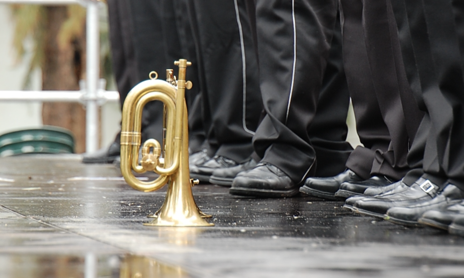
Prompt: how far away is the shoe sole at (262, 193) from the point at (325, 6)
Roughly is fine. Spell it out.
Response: fifty-seven centimetres

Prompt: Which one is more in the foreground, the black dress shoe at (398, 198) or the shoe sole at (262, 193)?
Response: the black dress shoe

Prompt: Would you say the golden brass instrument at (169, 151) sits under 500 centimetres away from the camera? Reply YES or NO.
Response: YES

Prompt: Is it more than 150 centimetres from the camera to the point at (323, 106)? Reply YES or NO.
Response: YES

